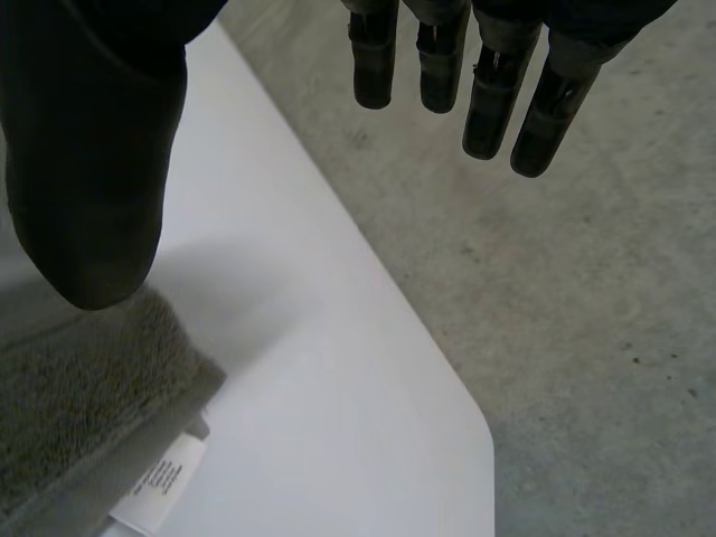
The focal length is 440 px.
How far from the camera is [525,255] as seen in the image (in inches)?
22.16

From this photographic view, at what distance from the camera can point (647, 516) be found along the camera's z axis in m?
0.601

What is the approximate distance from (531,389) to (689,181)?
31.8cm

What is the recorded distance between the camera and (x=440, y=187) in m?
0.573

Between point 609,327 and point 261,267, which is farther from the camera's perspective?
point 609,327

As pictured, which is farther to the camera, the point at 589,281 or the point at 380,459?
the point at 589,281

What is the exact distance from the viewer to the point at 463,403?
0.587m

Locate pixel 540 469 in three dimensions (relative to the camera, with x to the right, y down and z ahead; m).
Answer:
(0.269, 0.294, 0.629)

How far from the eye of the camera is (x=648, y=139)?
0.493 m

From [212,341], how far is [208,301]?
0.104ft

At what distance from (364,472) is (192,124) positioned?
13.03 inches

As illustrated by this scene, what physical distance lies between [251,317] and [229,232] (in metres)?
0.080

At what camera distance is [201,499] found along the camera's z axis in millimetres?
214

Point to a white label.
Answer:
(158,490)

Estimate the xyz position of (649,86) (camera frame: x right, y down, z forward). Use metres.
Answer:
(0.326, -0.196, 0.481)

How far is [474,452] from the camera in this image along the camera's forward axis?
0.530m

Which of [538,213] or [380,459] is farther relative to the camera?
[538,213]

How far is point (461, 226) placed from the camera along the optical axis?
57.7 centimetres
